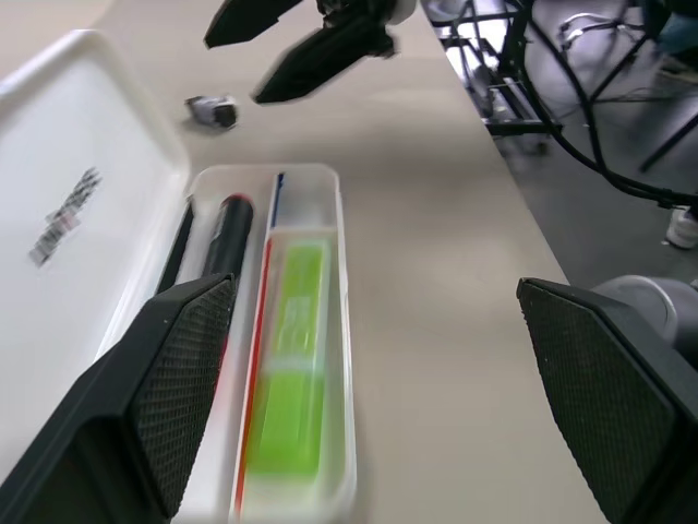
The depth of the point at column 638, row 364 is 6 cm.
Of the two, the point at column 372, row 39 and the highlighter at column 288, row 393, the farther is the point at column 372, row 39.
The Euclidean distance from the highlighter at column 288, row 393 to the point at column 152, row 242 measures 10 cm.
